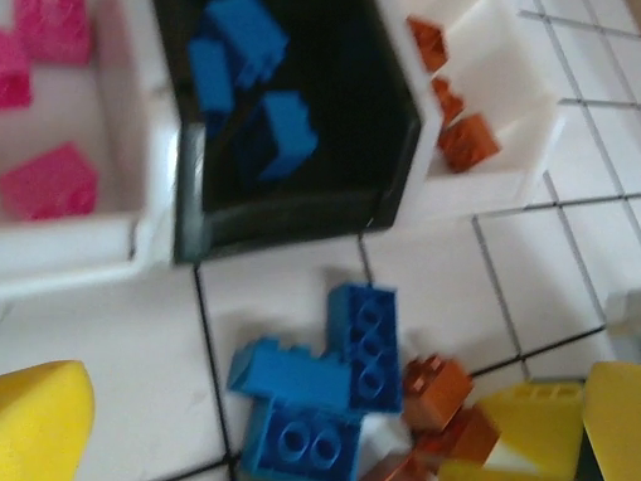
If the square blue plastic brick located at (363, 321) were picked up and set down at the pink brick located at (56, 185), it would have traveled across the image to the left.
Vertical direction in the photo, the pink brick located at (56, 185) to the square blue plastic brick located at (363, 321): down.
